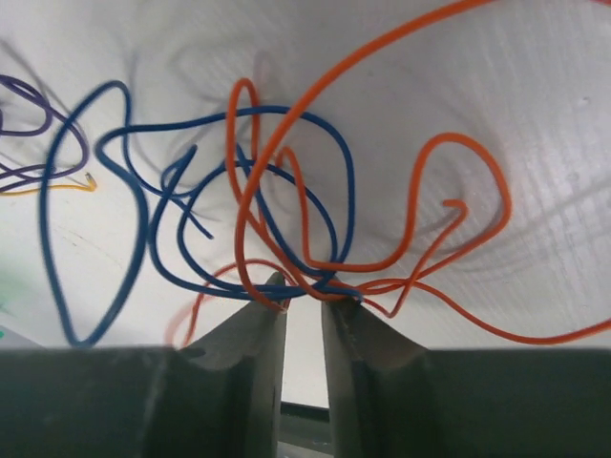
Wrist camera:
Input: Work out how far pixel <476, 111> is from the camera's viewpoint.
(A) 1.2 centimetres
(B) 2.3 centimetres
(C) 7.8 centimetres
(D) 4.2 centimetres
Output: (C) 7.8 centimetres
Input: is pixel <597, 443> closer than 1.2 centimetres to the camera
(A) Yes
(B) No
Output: (B) No
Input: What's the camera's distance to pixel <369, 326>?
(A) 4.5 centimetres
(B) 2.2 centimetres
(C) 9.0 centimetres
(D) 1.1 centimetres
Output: (C) 9.0 centimetres
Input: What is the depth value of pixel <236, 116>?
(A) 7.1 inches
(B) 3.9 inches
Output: (B) 3.9 inches
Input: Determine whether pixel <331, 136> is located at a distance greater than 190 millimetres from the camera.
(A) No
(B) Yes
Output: (A) No
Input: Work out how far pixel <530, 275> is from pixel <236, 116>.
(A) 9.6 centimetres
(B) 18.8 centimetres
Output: (A) 9.6 centimetres
